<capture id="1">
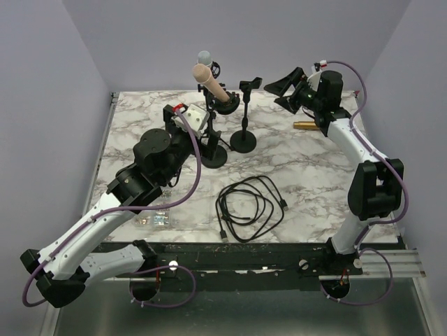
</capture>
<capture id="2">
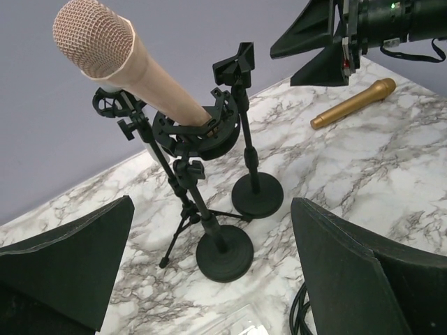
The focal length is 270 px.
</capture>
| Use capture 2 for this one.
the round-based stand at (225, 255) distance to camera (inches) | 20 |
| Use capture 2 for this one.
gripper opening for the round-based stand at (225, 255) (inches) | 4 |
